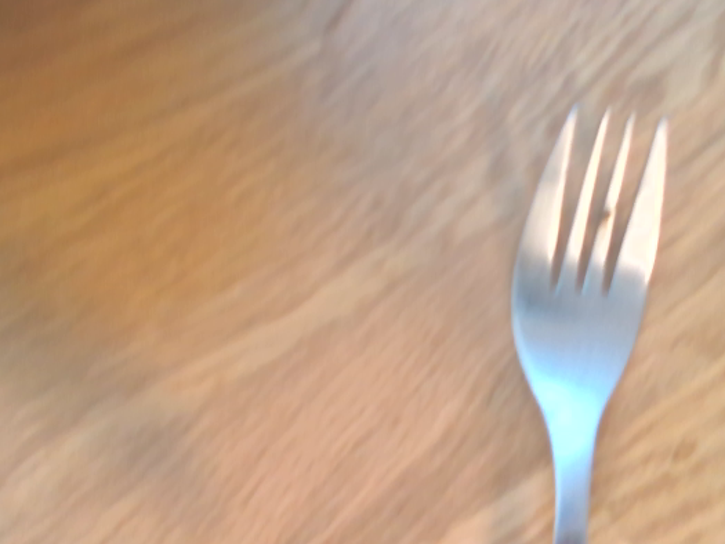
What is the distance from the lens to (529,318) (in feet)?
0.599

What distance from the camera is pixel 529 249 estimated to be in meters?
0.184

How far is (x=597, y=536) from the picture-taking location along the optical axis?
18.0cm

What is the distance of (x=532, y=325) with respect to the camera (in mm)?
183

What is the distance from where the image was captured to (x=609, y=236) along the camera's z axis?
18.5cm

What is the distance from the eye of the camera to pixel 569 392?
0.182 meters

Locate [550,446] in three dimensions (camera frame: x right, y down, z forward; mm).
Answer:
(41, 38, 181)

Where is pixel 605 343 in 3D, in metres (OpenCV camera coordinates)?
(0.053, 0.016, 0.183)

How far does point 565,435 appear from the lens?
0.594 feet

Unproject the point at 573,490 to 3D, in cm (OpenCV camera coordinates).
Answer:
(4.6, 4.7, 18.0)

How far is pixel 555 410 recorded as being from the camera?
181 millimetres

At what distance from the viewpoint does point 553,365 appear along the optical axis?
0.182 meters
